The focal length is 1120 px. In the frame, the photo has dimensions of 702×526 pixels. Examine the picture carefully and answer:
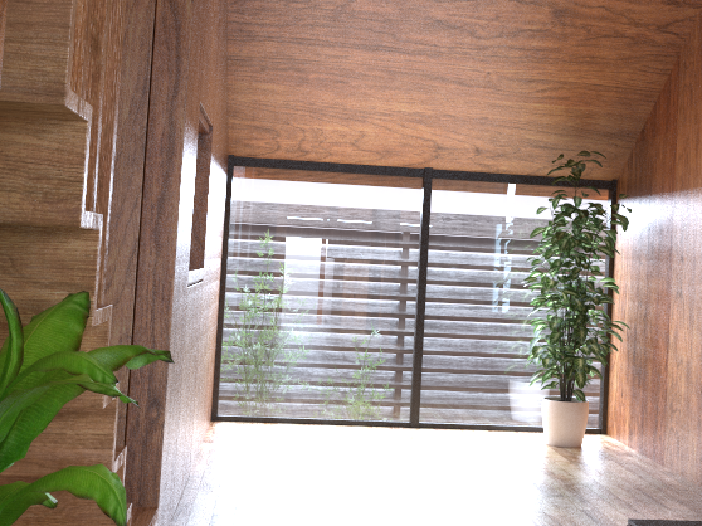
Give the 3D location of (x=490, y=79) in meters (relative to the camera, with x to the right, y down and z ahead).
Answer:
(0.76, -1.00, 6.00)

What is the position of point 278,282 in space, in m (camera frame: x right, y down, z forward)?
(-0.43, 0.11, 6.70)

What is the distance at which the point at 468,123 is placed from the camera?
6.34 meters

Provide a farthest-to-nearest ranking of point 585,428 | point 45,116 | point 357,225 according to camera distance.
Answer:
point 357,225 → point 585,428 → point 45,116

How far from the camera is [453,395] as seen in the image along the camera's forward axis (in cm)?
678

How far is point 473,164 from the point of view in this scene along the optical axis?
6687 millimetres

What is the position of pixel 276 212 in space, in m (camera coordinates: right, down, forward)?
(-0.44, -0.31, 6.70)

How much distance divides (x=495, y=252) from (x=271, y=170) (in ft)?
4.74

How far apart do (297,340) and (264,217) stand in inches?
29.9

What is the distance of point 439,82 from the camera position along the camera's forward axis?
237 inches

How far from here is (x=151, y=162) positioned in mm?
3648

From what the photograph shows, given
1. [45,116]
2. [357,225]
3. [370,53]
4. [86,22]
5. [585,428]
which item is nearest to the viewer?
[45,116]

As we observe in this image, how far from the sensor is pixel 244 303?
6.69 m

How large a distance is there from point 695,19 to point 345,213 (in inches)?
92.3

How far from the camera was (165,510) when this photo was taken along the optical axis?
12.9ft

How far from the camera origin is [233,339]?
6692mm

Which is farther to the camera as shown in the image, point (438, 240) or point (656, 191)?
point (438, 240)

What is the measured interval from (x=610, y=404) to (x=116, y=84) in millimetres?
4979

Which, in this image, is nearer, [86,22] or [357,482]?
[86,22]

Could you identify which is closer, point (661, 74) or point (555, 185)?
point (661, 74)

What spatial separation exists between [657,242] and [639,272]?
327 mm

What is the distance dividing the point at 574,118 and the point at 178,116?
10.6ft

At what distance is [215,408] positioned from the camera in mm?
6655
